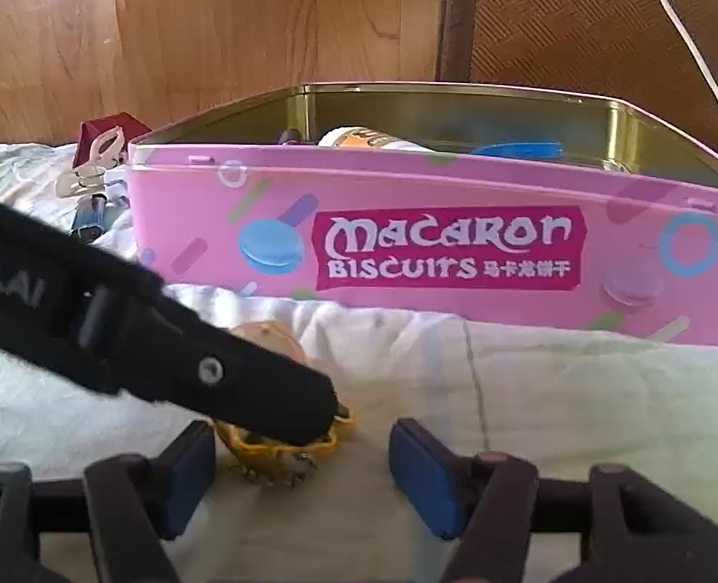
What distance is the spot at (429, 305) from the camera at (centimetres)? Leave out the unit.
22.6

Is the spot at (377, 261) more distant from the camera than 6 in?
yes

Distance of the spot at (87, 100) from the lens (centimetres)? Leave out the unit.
57.8

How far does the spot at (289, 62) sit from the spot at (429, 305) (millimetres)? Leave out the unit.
422

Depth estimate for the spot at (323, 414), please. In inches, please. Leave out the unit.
4.7

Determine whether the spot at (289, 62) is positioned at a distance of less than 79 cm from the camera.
yes

